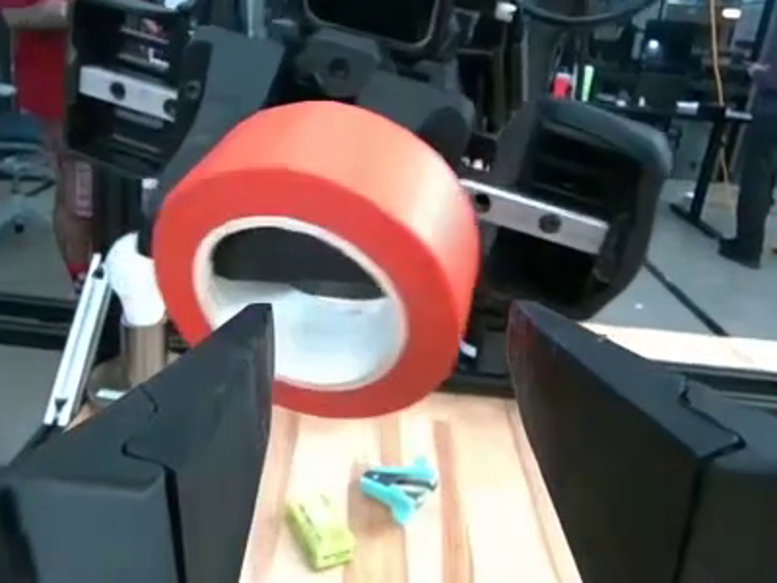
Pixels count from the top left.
> In order to align with the small green box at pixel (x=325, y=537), should the arm translate left or right?
left
> Left of the end effector or right of it, where's the red tape roll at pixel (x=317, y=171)?
left
> Up or down relative to the camera picture to get the arm pointing at the small green box?
down
> Up or down, going by the wrist camera, to point the end effector at the red tape roll?
up
